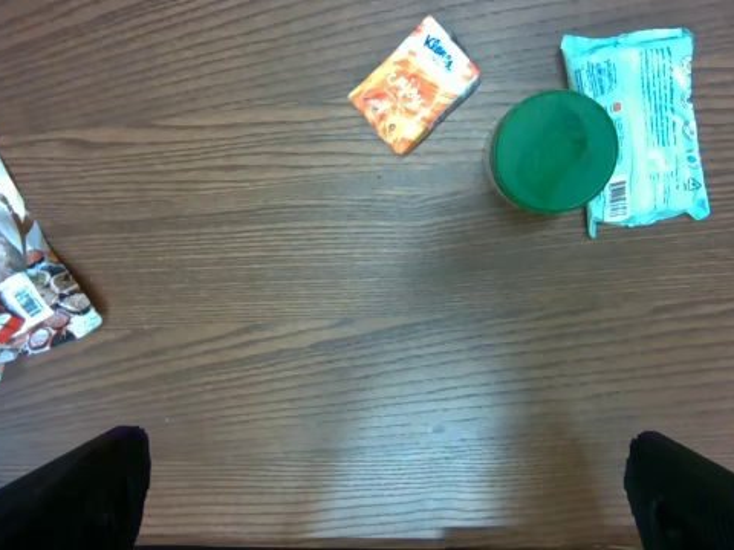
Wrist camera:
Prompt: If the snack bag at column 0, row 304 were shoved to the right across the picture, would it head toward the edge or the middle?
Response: the middle

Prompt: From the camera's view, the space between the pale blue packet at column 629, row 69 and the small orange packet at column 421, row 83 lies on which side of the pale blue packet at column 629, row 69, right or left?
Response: left

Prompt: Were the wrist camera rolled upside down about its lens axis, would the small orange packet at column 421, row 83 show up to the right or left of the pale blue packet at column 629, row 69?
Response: right

